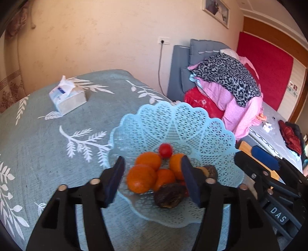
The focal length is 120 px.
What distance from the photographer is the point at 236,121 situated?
949 mm

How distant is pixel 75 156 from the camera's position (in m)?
0.19

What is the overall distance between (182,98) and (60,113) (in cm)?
141.7

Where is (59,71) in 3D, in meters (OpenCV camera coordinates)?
(-0.806, -0.483, 0.708)

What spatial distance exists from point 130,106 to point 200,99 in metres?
1.16

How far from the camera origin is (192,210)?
125 mm

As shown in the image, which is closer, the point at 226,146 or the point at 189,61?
the point at 226,146

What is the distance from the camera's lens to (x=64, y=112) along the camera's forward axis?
259 millimetres

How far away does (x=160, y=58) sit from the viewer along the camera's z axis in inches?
49.49

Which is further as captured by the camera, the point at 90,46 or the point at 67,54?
the point at 90,46

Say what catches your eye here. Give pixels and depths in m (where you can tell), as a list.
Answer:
- red panel (269, 71)
- tissue box (66, 98): 0.249 m

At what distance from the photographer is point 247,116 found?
841 mm

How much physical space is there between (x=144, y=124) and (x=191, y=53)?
1.45 metres

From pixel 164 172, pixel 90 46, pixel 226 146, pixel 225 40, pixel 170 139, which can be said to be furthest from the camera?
pixel 225 40

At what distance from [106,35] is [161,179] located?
3.842 ft

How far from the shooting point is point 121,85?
0.41 metres

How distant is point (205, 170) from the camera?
15.2 cm

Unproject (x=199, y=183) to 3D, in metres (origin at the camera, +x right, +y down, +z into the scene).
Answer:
(0.034, 0.040, 0.074)
